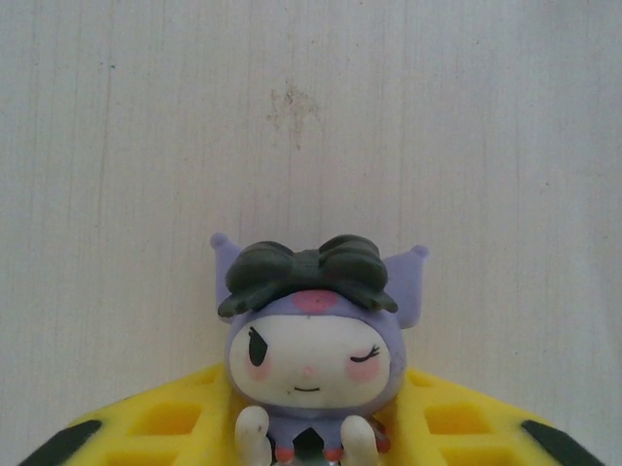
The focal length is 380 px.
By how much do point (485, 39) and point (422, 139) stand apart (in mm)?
33

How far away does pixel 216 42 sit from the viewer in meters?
0.103

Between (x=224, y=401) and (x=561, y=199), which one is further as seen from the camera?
(x=561, y=199)

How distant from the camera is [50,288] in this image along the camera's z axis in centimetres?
9.9

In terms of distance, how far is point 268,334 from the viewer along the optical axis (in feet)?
0.222

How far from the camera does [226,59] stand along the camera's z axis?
4.04 inches

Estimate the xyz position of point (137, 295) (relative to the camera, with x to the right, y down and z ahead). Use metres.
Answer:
(-0.045, 0.016, 0.100)

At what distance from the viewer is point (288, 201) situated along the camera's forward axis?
101mm

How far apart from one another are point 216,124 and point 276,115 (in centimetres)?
1.6

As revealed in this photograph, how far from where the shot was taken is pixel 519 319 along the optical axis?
10.1 cm

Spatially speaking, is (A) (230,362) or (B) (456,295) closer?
(A) (230,362)

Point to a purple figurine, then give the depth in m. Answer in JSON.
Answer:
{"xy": [313, 340], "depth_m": 0.066}

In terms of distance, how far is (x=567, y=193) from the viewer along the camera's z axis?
10.3cm

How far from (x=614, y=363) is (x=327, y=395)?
86mm

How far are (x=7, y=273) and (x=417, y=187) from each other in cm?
11.0

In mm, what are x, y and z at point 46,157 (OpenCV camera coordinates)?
(-70, -21, 101)

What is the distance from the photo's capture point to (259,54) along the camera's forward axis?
0.103 meters
